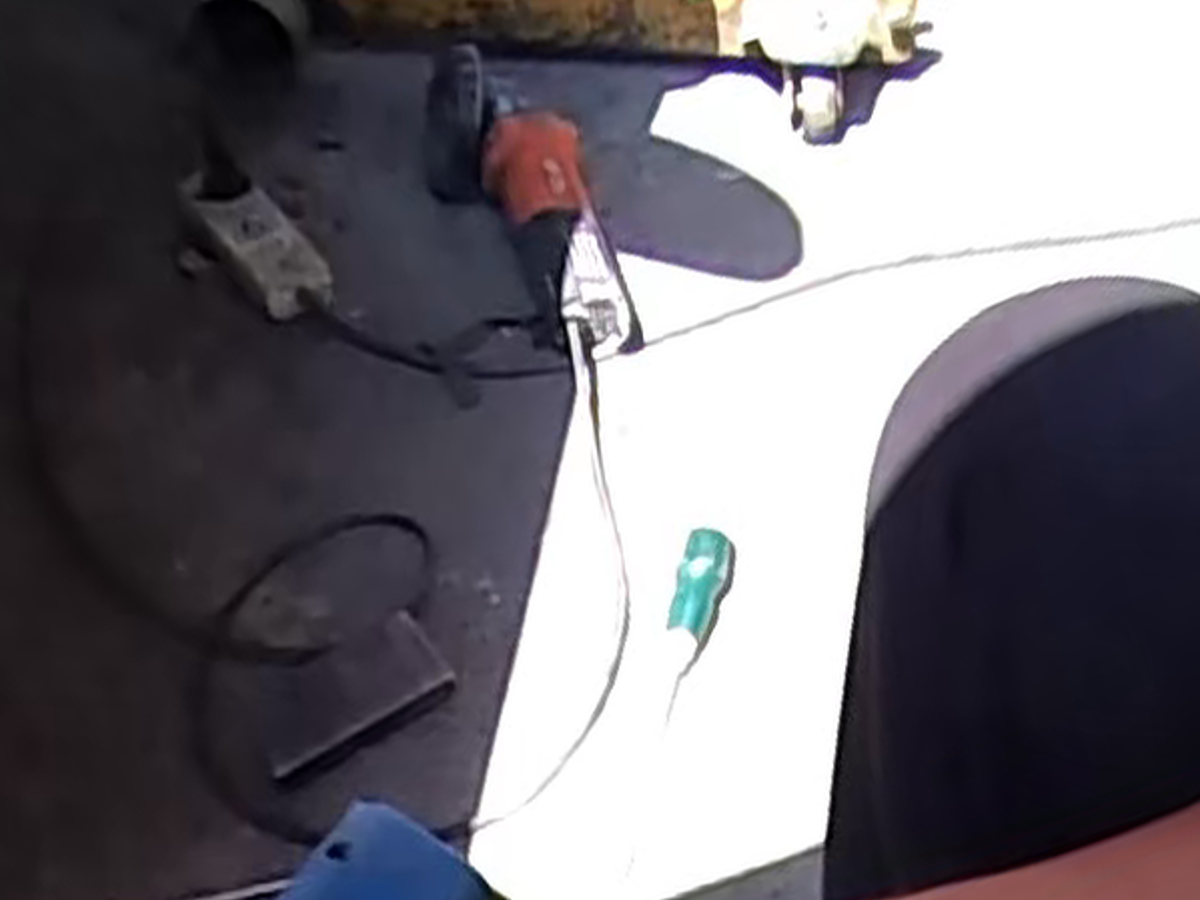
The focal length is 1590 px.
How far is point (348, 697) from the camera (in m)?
0.906
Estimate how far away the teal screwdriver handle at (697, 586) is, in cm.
97.9
